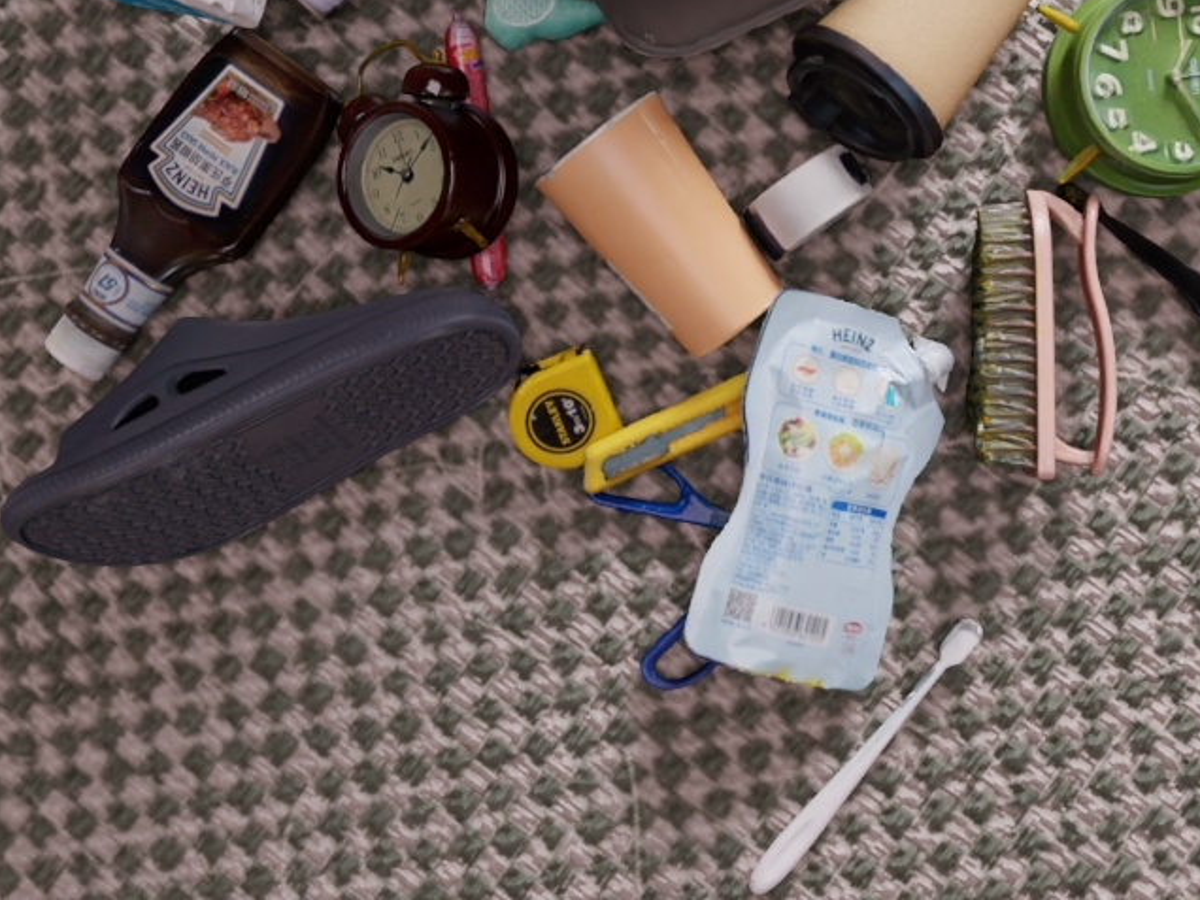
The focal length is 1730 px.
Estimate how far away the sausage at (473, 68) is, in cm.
91.2
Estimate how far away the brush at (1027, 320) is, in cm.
87.9
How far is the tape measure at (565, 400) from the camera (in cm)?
89.6
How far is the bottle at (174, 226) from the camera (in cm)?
90.1
